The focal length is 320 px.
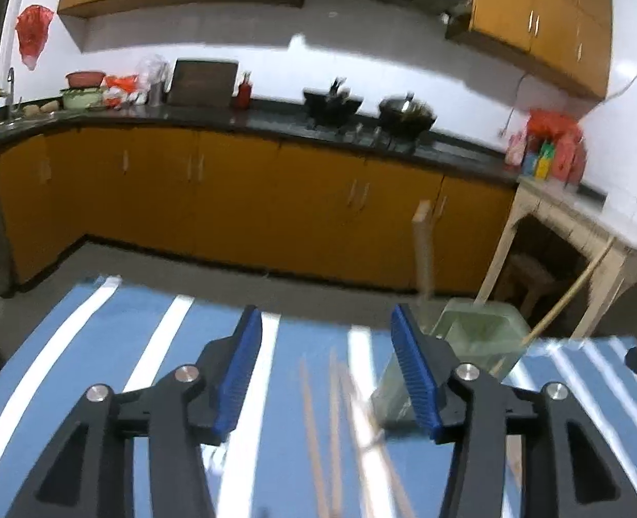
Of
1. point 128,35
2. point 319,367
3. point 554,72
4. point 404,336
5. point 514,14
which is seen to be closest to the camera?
point 404,336

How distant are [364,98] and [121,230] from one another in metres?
1.604

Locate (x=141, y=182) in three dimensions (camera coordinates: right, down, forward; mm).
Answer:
(-891, -366, 1380)

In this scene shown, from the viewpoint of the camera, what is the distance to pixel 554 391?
0.212 feet

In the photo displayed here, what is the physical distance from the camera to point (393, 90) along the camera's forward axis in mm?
1660

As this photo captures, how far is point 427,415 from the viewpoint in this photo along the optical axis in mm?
74

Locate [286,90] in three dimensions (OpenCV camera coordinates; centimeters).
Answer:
(-19.8, -99.1, 167.5)

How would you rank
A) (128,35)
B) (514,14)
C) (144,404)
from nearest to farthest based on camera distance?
(144,404), (514,14), (128,35)

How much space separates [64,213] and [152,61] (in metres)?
1.069

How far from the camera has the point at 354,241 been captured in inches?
60.14

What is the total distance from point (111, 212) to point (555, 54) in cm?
268.3

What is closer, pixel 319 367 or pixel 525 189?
pixel 319 367

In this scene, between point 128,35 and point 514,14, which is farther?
point 128,35

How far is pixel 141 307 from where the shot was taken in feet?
1.351

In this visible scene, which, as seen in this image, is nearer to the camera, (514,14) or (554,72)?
(514,14)

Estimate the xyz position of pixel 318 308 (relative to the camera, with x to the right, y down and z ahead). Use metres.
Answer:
(-0.002, 0.233, 1.493)

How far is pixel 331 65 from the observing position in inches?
63.06

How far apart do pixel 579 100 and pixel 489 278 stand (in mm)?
1563

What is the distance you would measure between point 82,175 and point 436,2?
2151mm

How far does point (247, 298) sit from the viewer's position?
4.823 ft

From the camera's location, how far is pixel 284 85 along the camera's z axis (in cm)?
166.3

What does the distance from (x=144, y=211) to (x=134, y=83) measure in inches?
35.95

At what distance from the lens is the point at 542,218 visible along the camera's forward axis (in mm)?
1101
